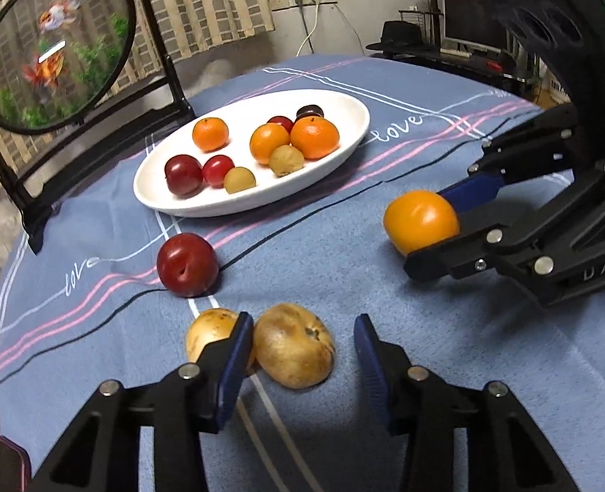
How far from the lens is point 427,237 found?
0.392ft

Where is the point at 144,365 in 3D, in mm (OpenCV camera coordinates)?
(-100, 75, 143)

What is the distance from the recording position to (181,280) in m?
0.158

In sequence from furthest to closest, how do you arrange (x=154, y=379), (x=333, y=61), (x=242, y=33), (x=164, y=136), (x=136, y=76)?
(x=242, y=33)
(x=136, y=76)
(x=333, y=61)
(x=164, y=136)
(x=154, y=379)

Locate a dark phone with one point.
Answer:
(9, 465)

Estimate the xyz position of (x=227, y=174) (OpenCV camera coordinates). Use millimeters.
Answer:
(-61, -58, 216)

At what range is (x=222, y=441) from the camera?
0.107 m

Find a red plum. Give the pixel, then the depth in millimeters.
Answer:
(186, 265), 158 millimeters

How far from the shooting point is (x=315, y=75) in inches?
17.32

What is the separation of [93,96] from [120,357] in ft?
1.329

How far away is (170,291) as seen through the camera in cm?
16.3

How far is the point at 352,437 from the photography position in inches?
4.00

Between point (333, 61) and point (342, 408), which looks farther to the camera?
point (333, 61)

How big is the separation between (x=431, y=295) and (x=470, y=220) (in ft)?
0.219

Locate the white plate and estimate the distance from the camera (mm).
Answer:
(348, 111), 277 mm

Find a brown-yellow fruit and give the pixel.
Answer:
(294, 346)

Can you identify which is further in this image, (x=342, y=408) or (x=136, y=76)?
(x=136, y=76)

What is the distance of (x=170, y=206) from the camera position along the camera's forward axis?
0.192 metres

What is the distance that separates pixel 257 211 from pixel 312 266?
0.072 meters

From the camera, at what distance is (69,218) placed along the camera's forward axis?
1.013 feet

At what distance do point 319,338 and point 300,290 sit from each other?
5.2 cm
